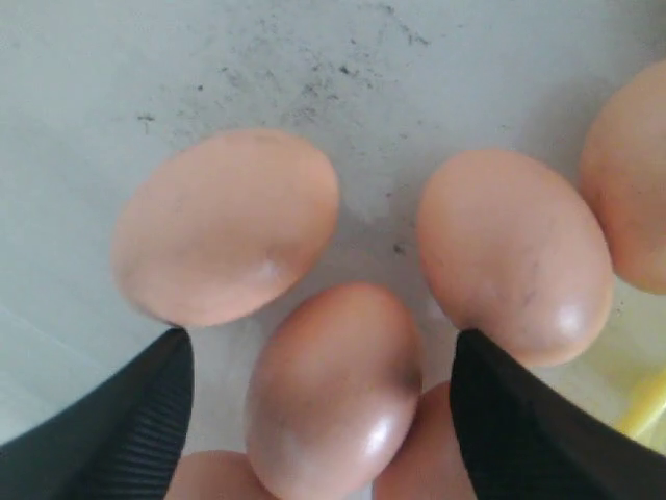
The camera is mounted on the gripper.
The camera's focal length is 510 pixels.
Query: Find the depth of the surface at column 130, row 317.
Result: Around 0.155 meters.
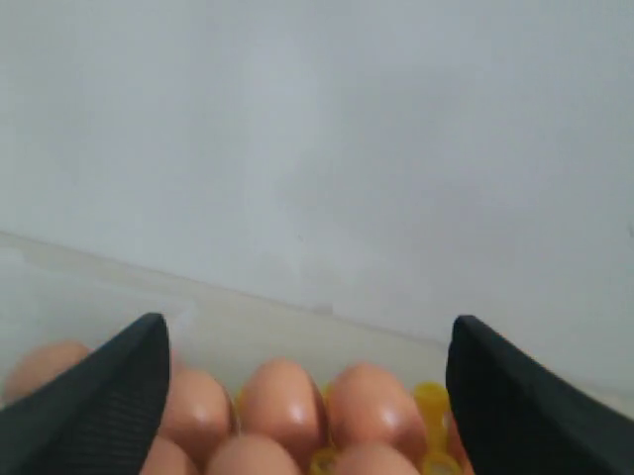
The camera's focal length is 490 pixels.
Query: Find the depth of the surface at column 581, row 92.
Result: Around 0.253 meters.
